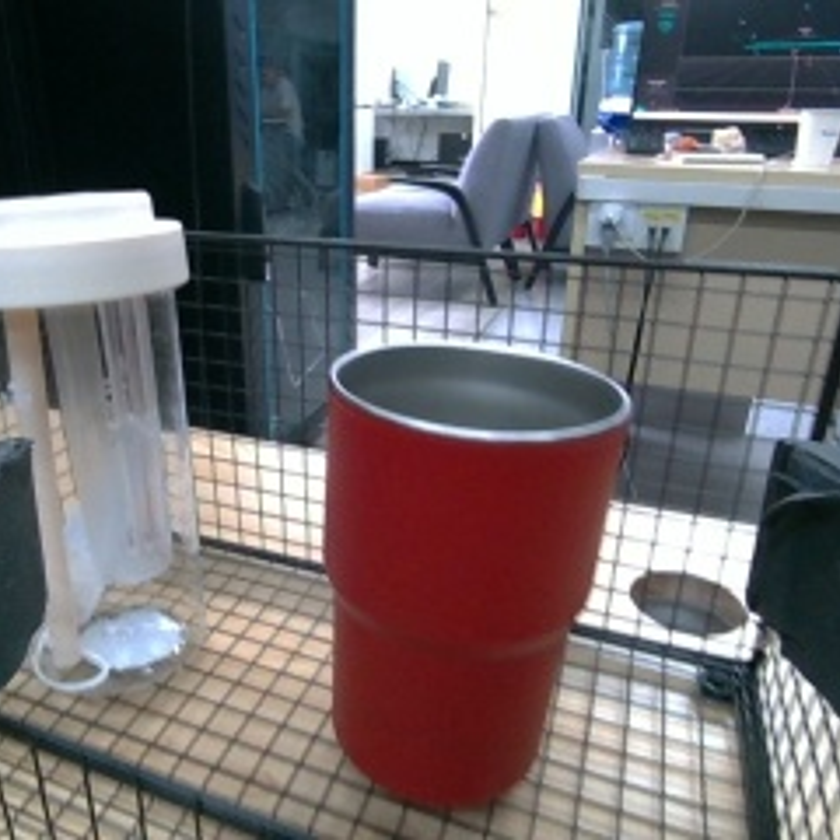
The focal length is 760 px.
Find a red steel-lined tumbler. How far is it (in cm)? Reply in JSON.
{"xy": [474, 568], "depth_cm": 19.4}
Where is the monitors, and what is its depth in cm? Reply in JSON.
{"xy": [813, 43], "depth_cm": 153.7}
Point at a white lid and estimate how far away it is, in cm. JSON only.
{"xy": [57, 246], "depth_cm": 22.0}
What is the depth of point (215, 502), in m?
0.448
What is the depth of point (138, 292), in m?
0.236
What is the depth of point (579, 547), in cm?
20.2
